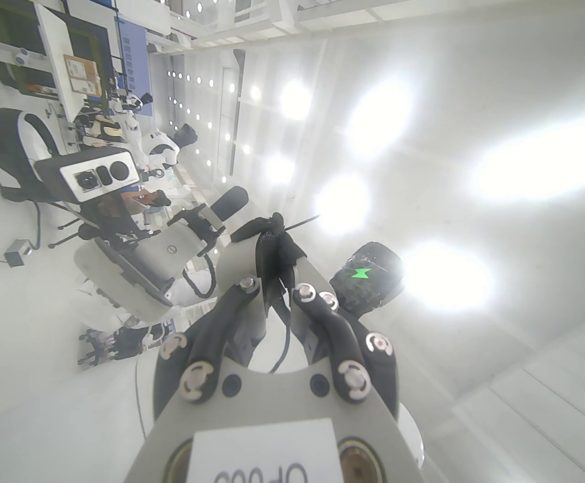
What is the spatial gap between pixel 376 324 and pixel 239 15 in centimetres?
558.7

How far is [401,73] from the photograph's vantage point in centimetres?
214.6

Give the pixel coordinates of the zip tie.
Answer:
(301, 222)

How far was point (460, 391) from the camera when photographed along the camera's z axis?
2.236 metres

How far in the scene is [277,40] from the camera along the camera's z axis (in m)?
3.146

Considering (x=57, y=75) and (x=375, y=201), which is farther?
(x=375, y=201)

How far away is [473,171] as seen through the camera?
1795mm

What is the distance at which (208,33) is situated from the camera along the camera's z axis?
14.565 ft

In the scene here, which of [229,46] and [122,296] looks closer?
[122,296]

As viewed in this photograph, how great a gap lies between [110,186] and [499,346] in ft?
10.194

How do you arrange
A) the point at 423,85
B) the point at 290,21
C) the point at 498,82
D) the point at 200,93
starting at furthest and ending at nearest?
the point at 200,93 > the point at 290,21 > the point at 423,85 > the point at 498,82

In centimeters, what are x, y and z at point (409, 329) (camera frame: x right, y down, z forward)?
(171.0, 119.1, 272.4)

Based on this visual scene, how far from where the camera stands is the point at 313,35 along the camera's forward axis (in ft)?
8.643

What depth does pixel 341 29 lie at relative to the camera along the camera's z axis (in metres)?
2.347

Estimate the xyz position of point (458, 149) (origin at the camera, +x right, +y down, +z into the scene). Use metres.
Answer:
(1.647, -0.843, 1.897)

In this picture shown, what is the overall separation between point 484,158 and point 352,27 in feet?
6.379

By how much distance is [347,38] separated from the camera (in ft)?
7.812

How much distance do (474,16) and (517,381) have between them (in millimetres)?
3000
